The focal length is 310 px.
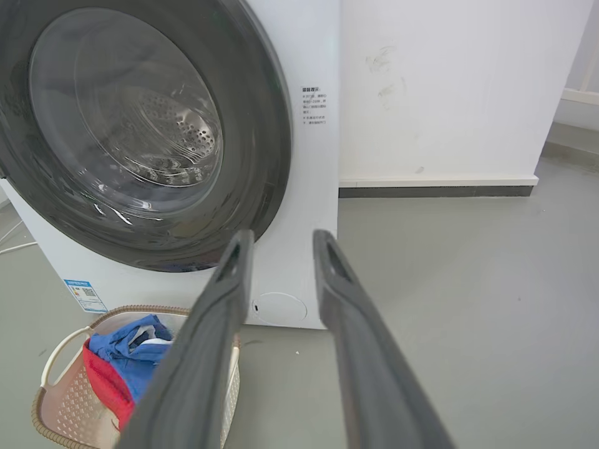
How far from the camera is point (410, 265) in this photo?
0.862 metres

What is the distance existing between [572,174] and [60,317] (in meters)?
1.757

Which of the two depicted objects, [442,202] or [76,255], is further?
[442,202]

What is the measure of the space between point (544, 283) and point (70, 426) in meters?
1.044

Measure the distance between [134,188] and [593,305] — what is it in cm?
101.4

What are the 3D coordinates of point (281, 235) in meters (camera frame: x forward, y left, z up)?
(0.517, 0.032, -0.017)

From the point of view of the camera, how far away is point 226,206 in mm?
449

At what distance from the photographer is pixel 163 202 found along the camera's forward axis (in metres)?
0.528

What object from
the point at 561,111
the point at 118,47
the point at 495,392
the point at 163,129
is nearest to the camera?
the point at 118,47

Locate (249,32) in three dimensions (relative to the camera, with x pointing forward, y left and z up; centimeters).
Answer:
(30.1, 5.1, 19.3)

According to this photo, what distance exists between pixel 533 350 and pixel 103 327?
0.852 metres

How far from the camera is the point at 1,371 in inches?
24.80

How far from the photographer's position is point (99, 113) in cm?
45.6

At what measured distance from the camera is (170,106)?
44.0 cm

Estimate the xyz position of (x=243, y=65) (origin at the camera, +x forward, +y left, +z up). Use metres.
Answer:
(0.324, 0.061, 0.171)

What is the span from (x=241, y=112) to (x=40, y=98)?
1.067 feet

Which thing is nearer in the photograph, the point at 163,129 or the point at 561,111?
the point at 163,129

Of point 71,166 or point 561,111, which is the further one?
point 561,111

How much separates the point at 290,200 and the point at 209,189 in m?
0.127

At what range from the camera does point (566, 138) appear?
132.0 centimetres

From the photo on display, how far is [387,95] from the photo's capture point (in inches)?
36.92

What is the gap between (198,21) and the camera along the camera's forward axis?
0.307 meters

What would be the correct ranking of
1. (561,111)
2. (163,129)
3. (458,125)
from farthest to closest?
1. (561,111)
2. (458,125)
3. (163,129)
